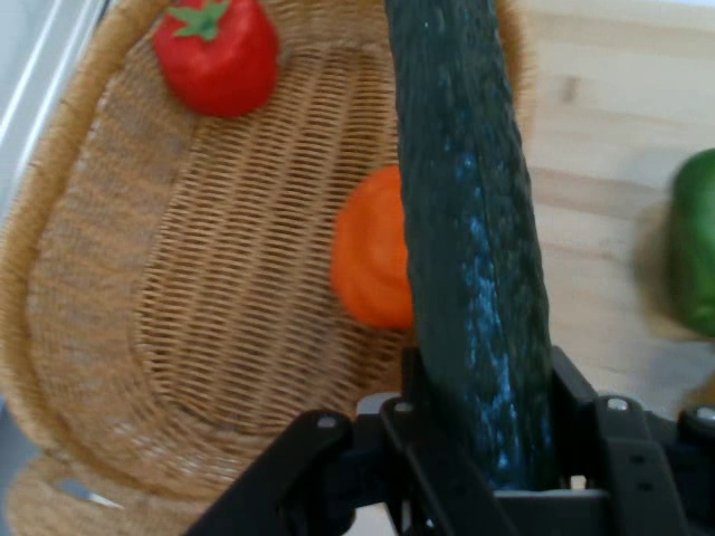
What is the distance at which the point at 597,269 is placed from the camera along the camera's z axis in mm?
368

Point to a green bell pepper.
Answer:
[693, 246]

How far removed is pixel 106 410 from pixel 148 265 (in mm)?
96

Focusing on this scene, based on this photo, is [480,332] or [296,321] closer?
[480,332]

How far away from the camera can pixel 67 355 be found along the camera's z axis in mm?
369

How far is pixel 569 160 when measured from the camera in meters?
0.401

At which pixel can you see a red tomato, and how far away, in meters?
(216,54), 0.402 meters

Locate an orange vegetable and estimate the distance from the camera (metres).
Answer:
(374, 262), 0.317 metres

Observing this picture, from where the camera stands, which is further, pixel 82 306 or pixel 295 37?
pixel 295 37

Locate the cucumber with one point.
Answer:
[469, 246]

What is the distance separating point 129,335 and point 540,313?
0.302 meters

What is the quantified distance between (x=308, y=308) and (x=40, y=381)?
144 mm

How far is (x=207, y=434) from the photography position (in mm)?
364

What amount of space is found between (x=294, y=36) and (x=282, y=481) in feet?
1.336

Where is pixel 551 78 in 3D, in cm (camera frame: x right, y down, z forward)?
(12.1, -11.9, 42.8)

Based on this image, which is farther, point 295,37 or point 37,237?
point 295,37

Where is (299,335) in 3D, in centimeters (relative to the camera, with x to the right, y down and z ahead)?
(-3.3, 3.9, 38.0)

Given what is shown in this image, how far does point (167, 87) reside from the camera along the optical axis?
0.433 m

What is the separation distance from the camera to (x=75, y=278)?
0.388 meters

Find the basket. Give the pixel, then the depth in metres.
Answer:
[168,324], 0.399 metres

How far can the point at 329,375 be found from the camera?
14.44 inches

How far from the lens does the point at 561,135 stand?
0.409 m
